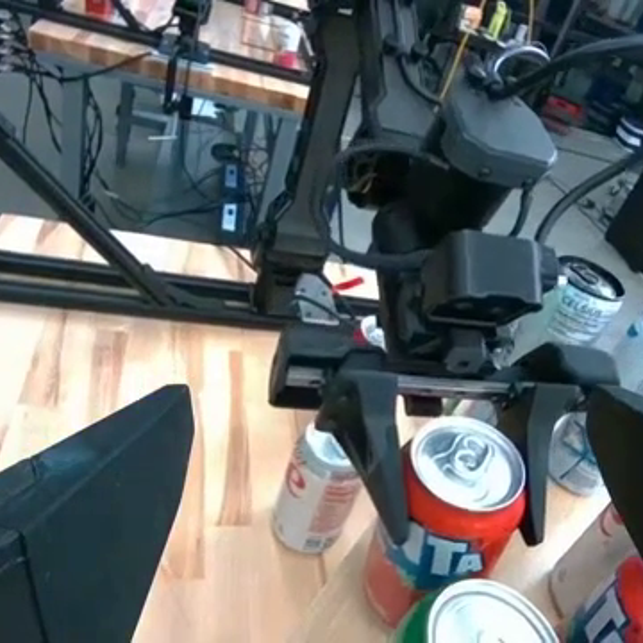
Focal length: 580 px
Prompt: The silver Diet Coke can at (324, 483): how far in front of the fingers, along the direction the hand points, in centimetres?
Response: 28.0 centimeters.

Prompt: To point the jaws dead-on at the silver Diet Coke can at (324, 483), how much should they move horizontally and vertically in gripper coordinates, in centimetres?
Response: 3.2 centimeters left, 22.5 centimeters down.

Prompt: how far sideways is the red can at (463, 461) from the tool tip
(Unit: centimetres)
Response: 4.2 centimeters right.

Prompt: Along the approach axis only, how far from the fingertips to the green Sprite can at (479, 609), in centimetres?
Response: 7.0 centimeters.

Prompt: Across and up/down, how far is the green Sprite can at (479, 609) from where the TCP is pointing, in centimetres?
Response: 3.8 centimeters right, 12.6 centimeters down.

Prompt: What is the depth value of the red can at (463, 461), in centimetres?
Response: 27.4 centimeters.

